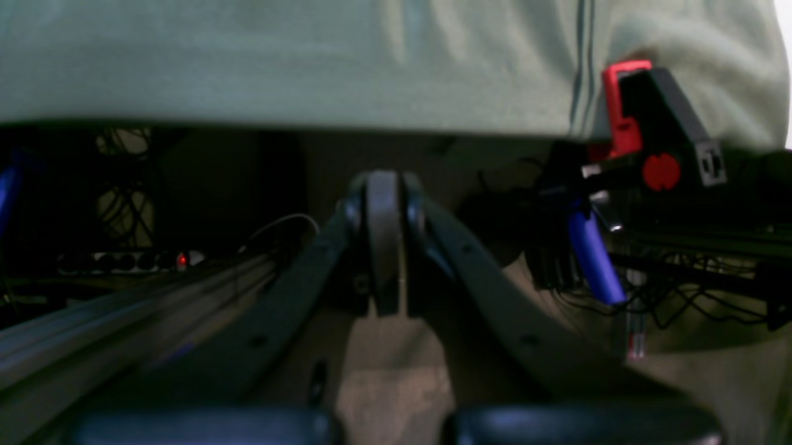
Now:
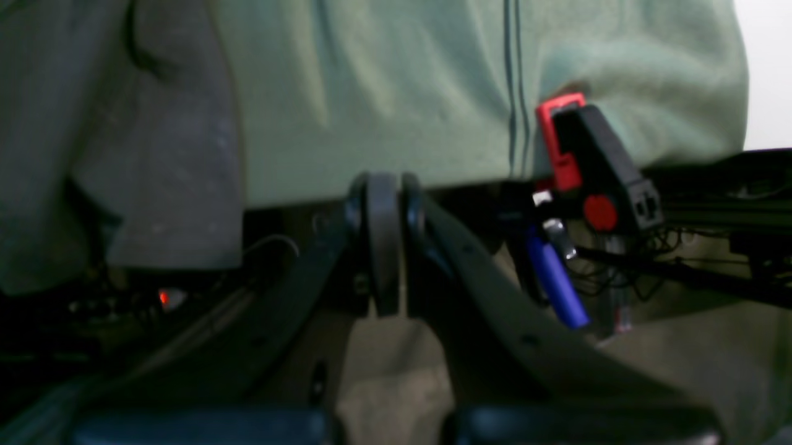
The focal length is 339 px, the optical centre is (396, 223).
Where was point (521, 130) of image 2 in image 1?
[585, 89]
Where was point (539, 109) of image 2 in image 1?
[606, 72]
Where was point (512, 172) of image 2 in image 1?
[571, 130]
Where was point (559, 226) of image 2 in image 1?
[607, 198]
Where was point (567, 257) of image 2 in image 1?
[611, 231]
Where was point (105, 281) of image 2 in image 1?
[132, 237]
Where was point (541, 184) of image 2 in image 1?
[594, 152]
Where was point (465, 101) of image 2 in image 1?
[534, 55]
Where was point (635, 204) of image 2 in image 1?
[701, 160]
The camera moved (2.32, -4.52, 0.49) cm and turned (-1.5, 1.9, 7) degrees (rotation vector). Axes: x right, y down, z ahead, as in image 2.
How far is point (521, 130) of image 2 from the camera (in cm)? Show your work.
Match in image 1: (585, 89)
Lens distortion: small
Corrected for the turn = (585, 89) rotated by (1.5, -1.9, -7) degrees = (555, 60)
Disparity in y = 60 - 130 = -70 px
Pixels from centre = 60 - 223 = -163 px
Depth = (focal length × move down - pixels from centre × move ahead) / disparity = (339 × (-4.52) - (-163) × 0.49) / (-70) = (-1532.28 - (-79.87)) / (-70) = -1452.41 / (-70) = 20.7 cm
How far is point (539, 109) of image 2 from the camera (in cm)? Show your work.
Match in image 1: (606, 72)
Lens distortion: small
Corrected for the turn = (606, 72) rotated by (1.5, -1.9, -7) degrees = (573, 40)
Disparity in y = 40 - 109 = -69 px
Pixels from centre = 40 - 223 = -183 px
Depth = (focal length × move down - pixels from centre × move ahead) / disparity = (339 × (-4.52) - (-183) × 0.49) / (-69) = (-1532.28 - (-89.67)) / (-69) = -1442.61 / (-69) = 20.9 cm
